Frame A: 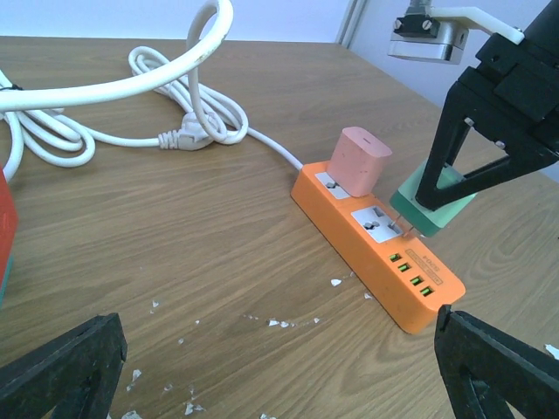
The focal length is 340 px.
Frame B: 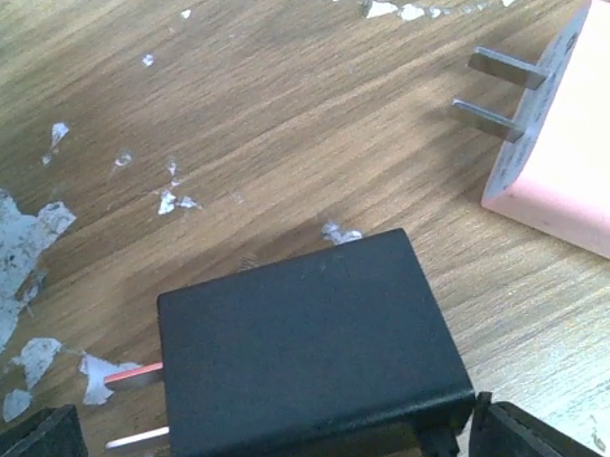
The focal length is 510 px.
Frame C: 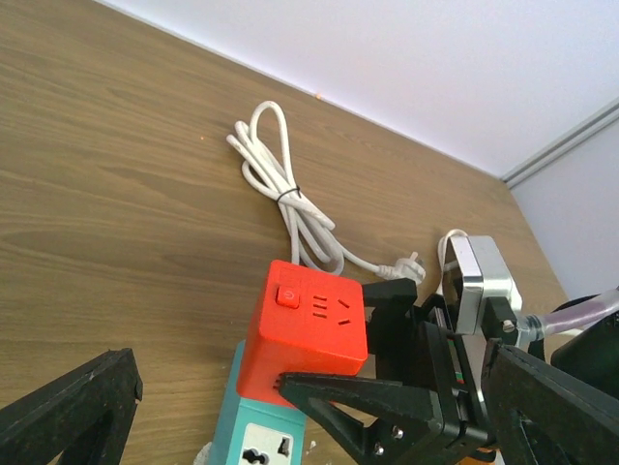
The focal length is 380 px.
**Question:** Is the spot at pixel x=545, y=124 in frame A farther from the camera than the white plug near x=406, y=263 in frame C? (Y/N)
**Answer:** N

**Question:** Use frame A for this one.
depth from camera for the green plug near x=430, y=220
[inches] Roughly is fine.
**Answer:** 9

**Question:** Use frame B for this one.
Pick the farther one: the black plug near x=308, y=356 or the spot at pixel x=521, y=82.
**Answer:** spot at pixel x=521, y=82

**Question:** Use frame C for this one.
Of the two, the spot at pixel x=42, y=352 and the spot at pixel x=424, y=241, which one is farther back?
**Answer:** spot at pixel x=424, y=241

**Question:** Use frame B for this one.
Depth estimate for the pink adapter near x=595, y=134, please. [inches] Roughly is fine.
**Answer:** 4

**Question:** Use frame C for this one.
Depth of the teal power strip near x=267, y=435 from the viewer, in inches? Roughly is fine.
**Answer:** 9

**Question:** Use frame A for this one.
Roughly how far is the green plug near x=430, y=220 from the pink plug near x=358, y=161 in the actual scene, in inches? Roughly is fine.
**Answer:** 3

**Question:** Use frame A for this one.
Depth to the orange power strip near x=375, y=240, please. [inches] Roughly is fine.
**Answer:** 10

